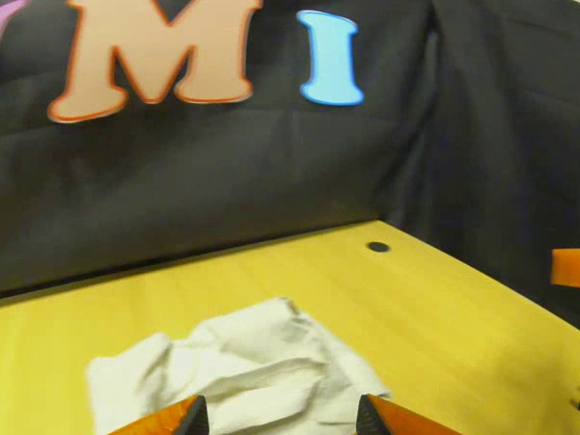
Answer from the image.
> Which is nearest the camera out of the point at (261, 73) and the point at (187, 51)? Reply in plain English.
That's the point at (187, 51).
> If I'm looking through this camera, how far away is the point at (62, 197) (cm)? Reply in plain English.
Its depth is about 35.0 cm.
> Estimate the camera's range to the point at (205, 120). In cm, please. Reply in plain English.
Around 42.2 cm.
